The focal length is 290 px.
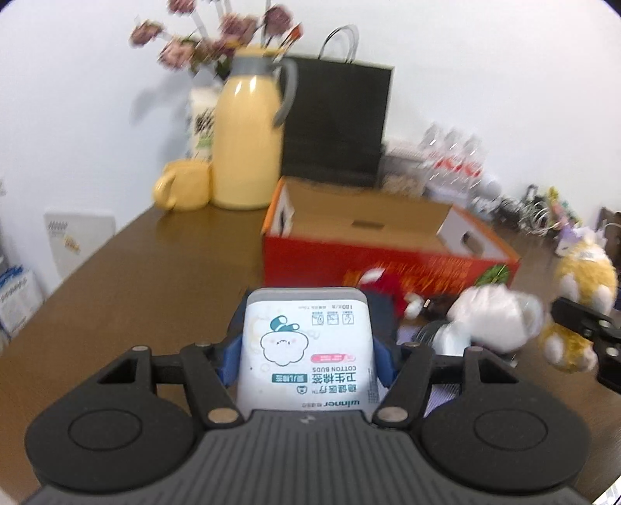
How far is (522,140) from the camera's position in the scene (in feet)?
2.211

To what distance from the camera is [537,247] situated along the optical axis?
0.600 metres

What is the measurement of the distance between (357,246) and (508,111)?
78.4 cm

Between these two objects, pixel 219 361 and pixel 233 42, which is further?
pixel 233 42

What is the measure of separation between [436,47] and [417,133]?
0.270m

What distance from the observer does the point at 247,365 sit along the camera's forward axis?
11.8 cm

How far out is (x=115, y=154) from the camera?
0.736 meters

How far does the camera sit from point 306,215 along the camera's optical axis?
52.1 centimetres

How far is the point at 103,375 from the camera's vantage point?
2.71 inches

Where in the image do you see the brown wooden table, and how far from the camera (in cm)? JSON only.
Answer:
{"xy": [135, 279], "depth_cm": 31.3}

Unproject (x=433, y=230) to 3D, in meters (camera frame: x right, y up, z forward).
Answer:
(0.247, 0.058, 0.534)

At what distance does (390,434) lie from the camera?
5.3cm

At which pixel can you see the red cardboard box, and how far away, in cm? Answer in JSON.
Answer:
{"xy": [389, 264], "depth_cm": 30.6}

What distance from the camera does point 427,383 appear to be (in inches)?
2.97

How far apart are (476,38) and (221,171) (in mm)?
795

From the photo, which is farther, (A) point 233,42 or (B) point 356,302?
(A) point 233,42

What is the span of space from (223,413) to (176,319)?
236 mm

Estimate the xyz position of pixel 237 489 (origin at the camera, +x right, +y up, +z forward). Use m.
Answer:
(-0.012, -0.040, 0.037)

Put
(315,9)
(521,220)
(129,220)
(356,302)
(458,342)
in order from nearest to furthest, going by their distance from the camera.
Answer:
(356,302) → (458,342) → (315,9) → (521,220) → (129,220)

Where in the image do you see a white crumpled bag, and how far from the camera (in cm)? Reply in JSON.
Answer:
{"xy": [492, 314], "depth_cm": 25.8}
